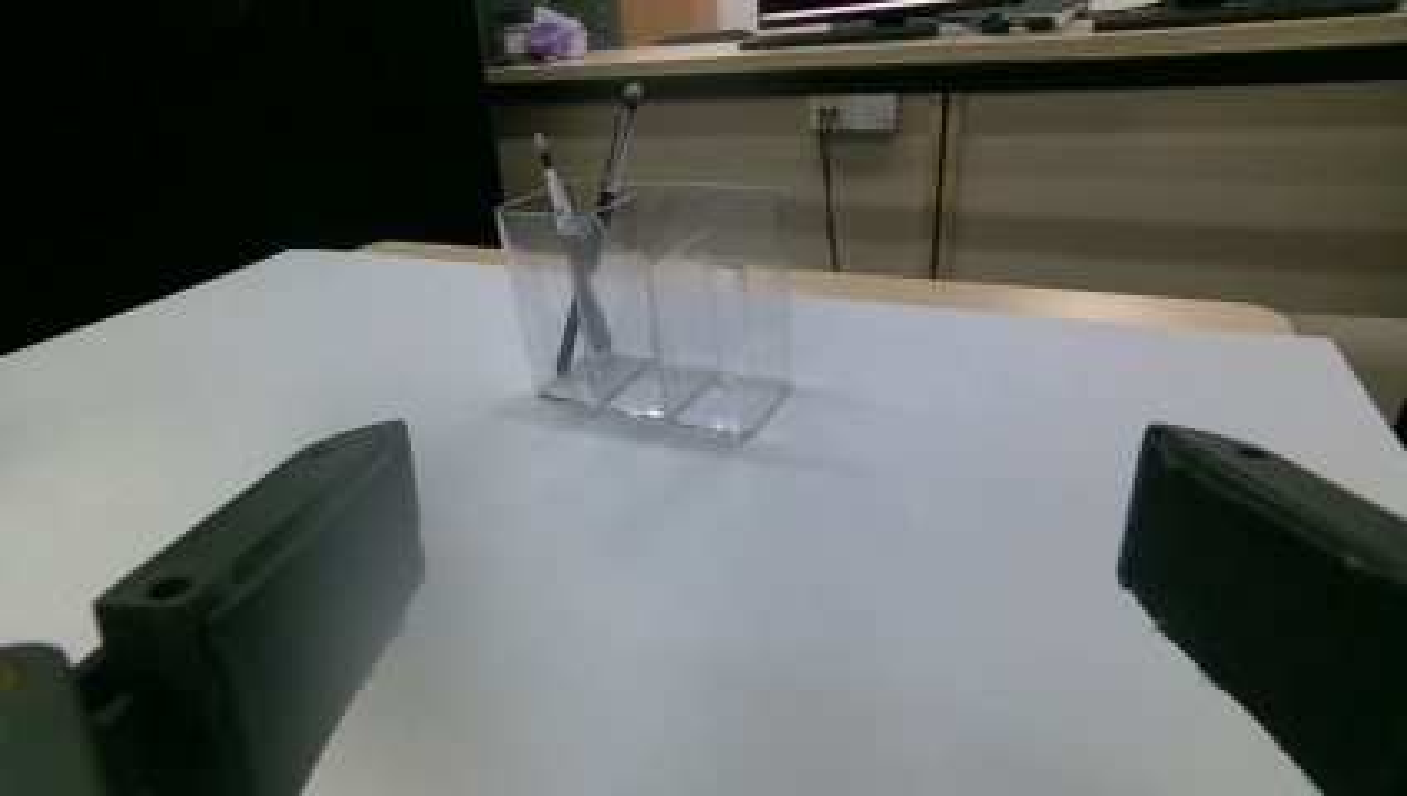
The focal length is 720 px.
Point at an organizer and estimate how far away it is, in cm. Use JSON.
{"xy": [665, 306], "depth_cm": 31.3}
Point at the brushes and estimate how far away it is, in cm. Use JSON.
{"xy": [582, 257], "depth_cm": 32.2}
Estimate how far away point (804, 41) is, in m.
1.554
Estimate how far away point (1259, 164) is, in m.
1.223
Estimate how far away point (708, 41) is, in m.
2.023
